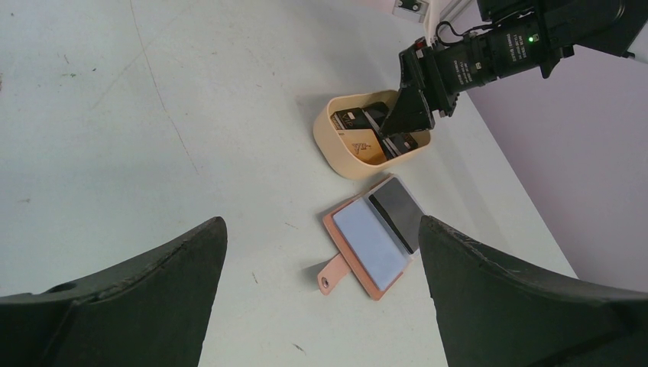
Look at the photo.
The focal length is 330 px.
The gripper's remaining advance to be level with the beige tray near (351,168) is 17.5 cm.
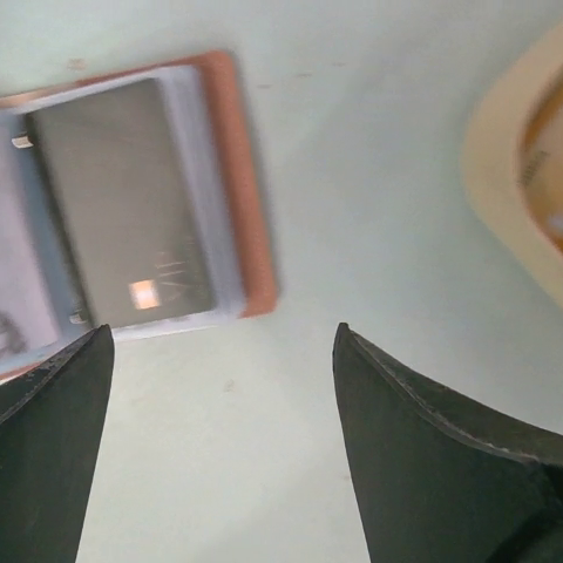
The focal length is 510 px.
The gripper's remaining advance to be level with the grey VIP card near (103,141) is 6.8 cm.
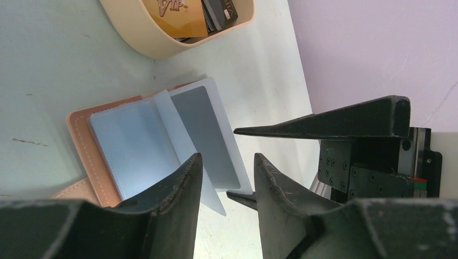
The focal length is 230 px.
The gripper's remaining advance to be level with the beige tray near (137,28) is 7.7 cm.
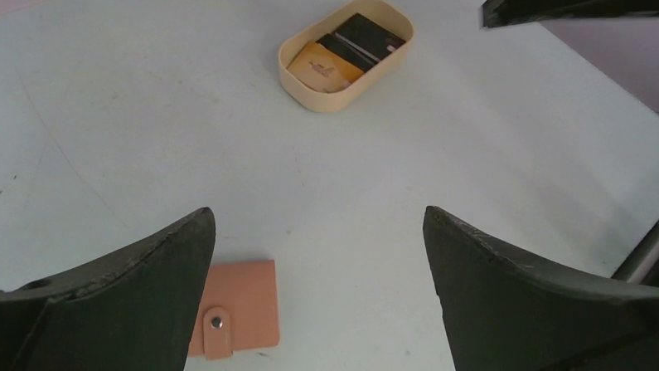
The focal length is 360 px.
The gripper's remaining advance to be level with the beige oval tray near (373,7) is 40.7 cm.
